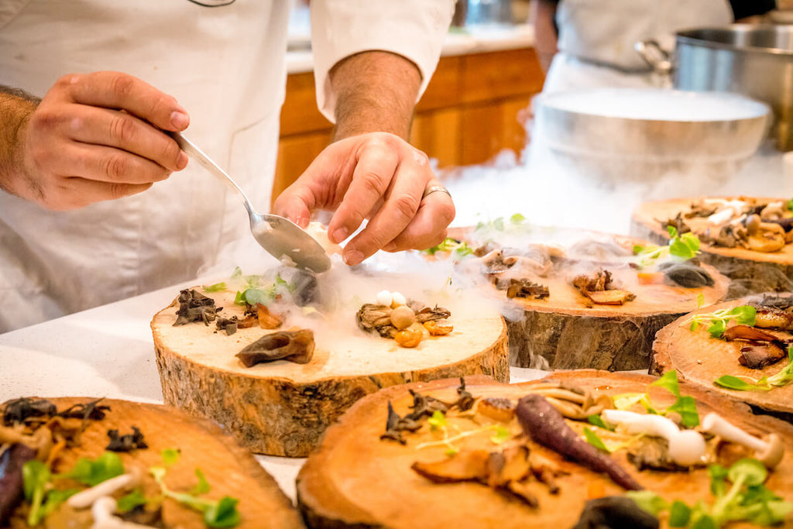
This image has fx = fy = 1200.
What is the maximum extent of the sliced brown mushroom at pixel x=279, y=348? Round it.
Answer:
approximately 6 cm
Can you estimate how long the purple carrot at pixel x=567, y=439 is? Round it.
Answer:
approximately 10 cm
Determine the length of the white mushroom at pixel x=664, y=429. Round it.
Answer:
approximately 7 cm
Which is the closer of the two, the metal spoon or the large metal bowl at pixel x=650, y=131?
Answer:
the metal spoon
Please tell me how long the tree trunk slice at pixel x=310, y=386 is. Round it.
Answer:
approximately 27 cm
